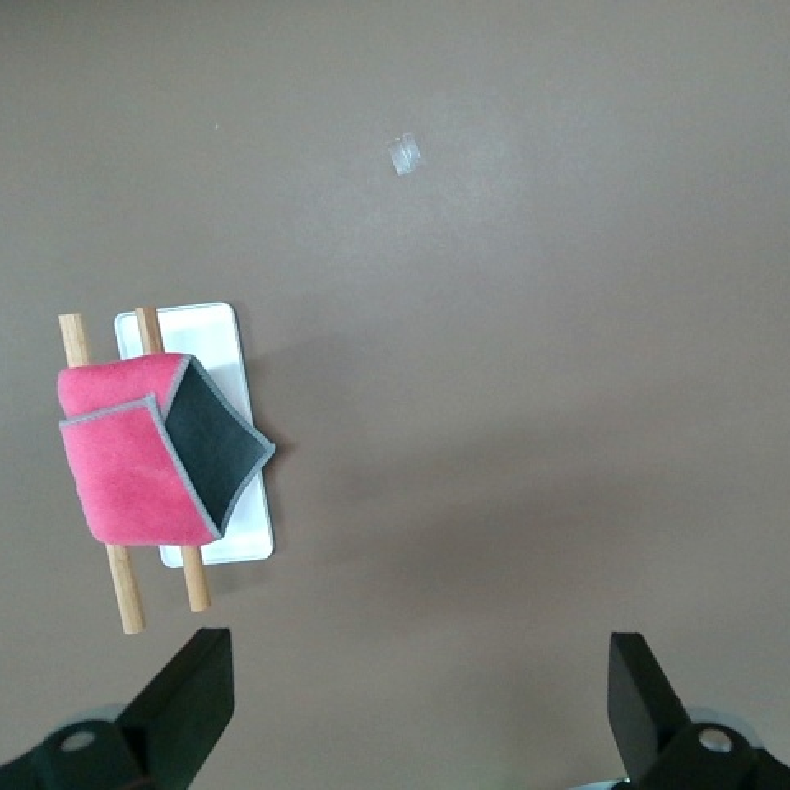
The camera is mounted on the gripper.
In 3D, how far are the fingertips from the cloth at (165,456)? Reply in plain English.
It measures 14.6 inches.
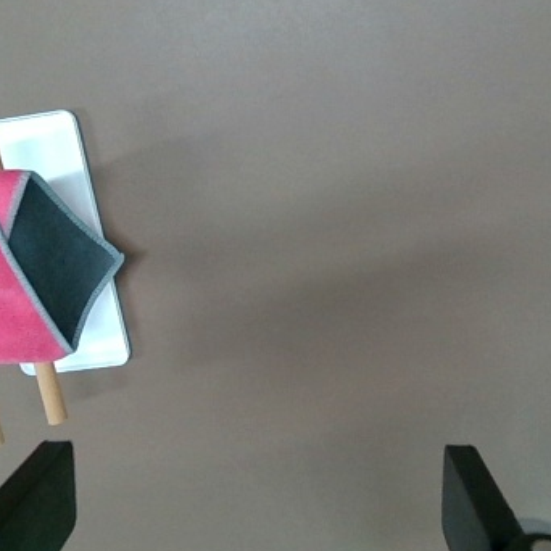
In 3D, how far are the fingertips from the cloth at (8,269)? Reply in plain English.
It measures 13.8 inches.
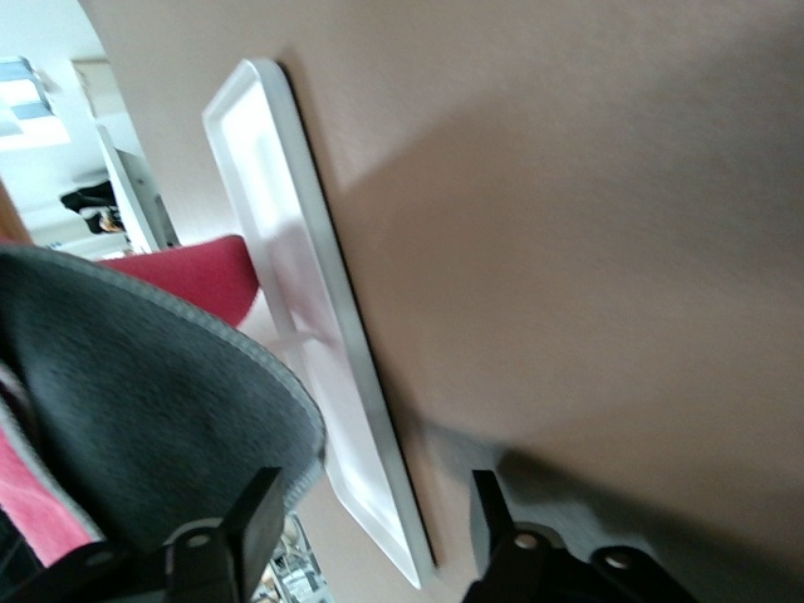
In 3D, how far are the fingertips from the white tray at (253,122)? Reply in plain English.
It measures 6.2 inches.
